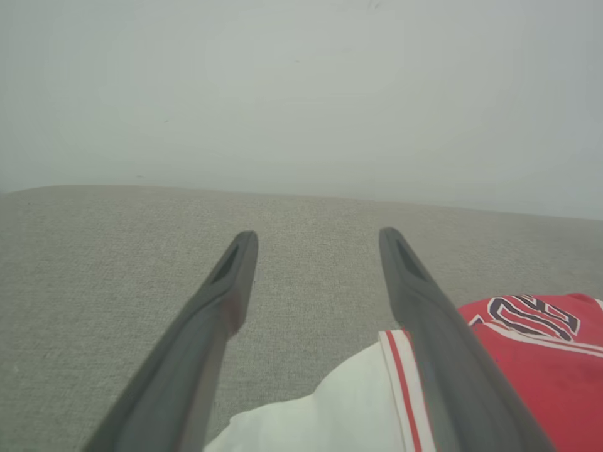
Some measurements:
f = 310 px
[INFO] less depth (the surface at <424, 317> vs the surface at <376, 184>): The surface at <424, 317>.
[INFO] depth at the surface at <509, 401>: 52 mm.
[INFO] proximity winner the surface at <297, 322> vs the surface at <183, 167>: The surface at <297, 322>.
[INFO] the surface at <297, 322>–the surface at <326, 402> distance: 71 mm.
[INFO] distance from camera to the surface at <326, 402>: 178 mm.
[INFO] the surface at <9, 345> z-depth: 216 mm.
